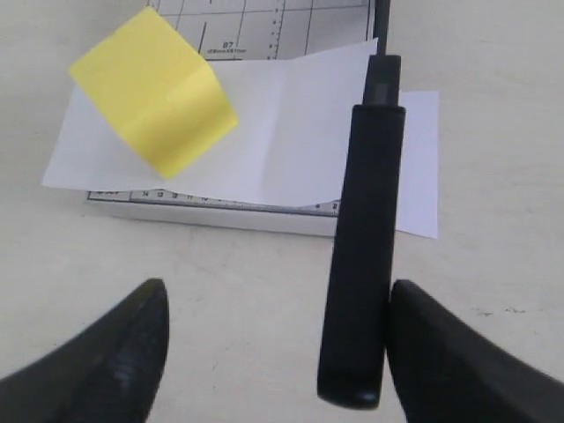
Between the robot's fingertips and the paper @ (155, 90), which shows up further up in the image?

the paper @ (155, 90)

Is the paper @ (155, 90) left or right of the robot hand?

left

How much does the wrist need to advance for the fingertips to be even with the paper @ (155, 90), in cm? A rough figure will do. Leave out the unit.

13

